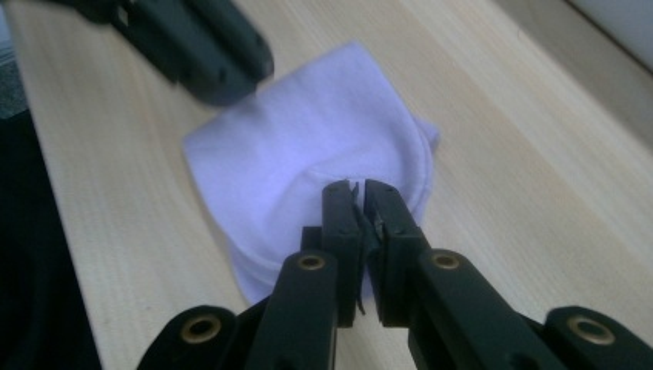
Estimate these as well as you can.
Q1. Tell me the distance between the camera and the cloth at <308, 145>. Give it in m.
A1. 0.113

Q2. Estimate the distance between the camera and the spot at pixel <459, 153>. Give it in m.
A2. 0.145

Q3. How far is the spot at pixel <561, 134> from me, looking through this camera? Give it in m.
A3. 0.147

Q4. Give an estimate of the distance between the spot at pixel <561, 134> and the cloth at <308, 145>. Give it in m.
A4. 0.115

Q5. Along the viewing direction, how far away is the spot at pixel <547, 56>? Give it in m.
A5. 0.162

